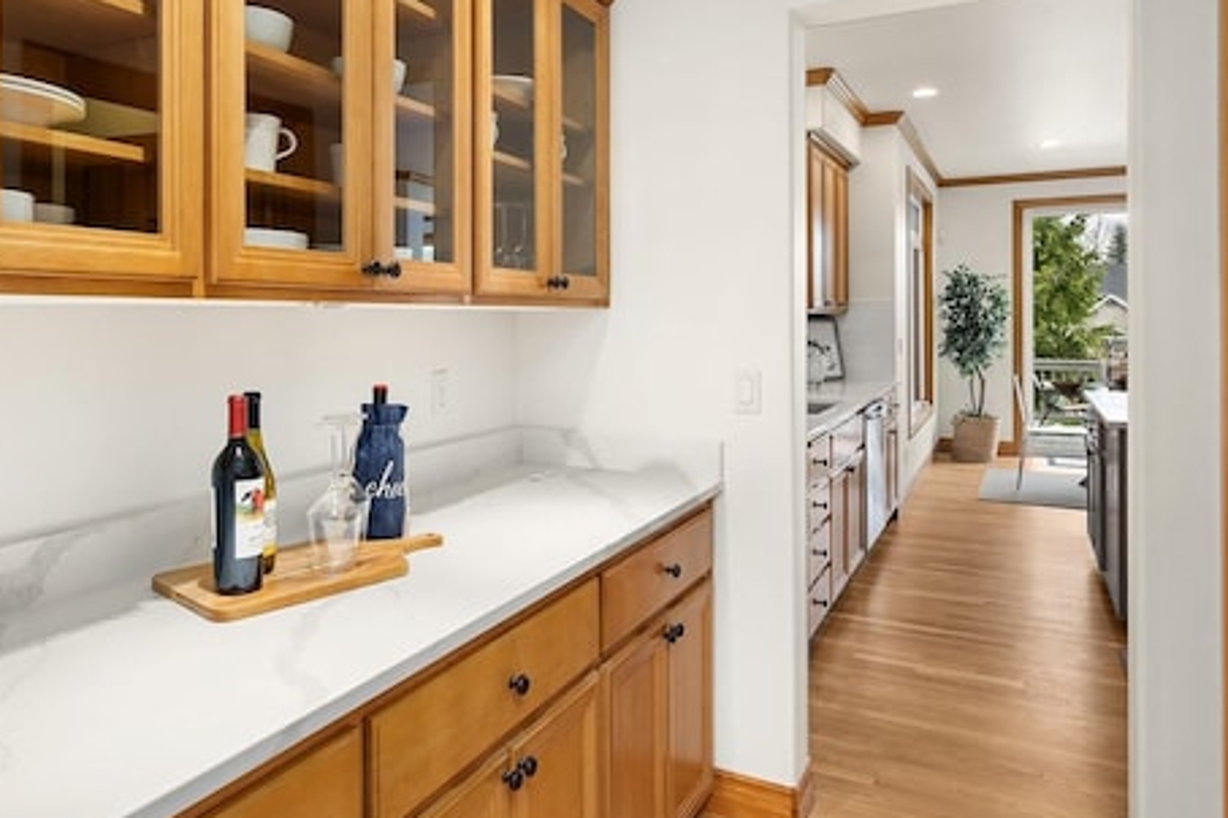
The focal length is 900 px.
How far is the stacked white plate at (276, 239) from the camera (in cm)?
140.4
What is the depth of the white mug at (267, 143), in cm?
139.6
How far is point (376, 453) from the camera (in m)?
1.78
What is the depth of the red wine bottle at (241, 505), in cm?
138.3
